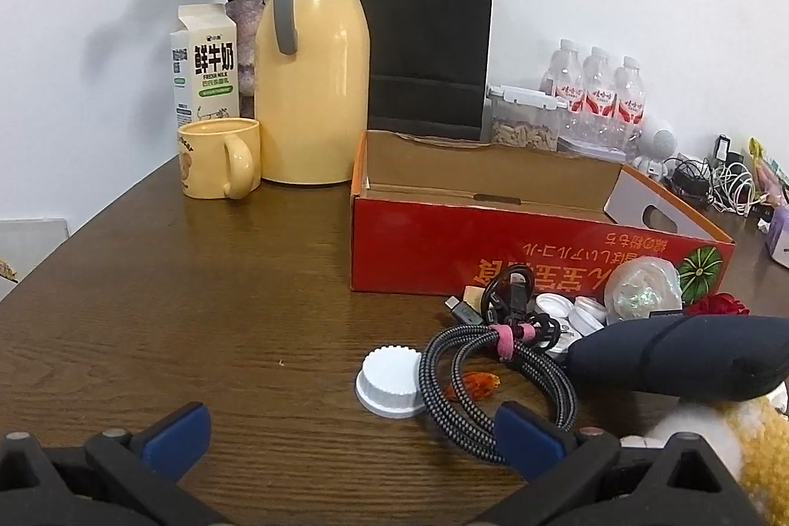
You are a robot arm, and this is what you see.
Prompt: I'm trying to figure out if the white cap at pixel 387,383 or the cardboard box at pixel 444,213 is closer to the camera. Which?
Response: the white cap

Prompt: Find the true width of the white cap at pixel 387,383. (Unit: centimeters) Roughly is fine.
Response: 3cm

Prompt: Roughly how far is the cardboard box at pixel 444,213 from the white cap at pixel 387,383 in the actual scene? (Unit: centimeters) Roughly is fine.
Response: 12cm

